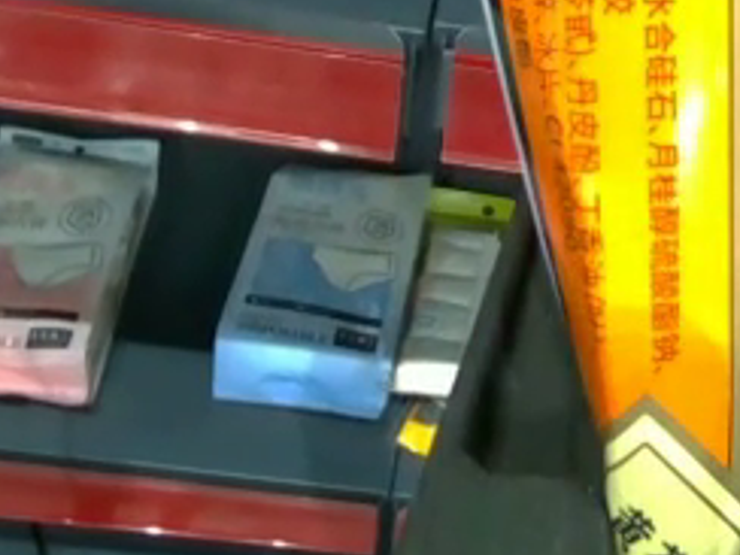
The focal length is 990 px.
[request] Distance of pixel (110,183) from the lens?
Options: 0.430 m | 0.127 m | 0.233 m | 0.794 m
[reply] 0.794 m
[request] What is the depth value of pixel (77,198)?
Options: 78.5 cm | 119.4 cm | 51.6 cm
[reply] 78.5 cm
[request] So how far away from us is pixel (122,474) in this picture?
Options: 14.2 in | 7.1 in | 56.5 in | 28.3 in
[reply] 28.3 in
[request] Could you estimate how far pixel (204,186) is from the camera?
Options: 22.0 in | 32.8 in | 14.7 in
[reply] 32.8 in
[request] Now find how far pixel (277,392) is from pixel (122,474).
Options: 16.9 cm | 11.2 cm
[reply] 11.2 cm
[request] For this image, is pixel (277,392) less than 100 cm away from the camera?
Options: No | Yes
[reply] Yes
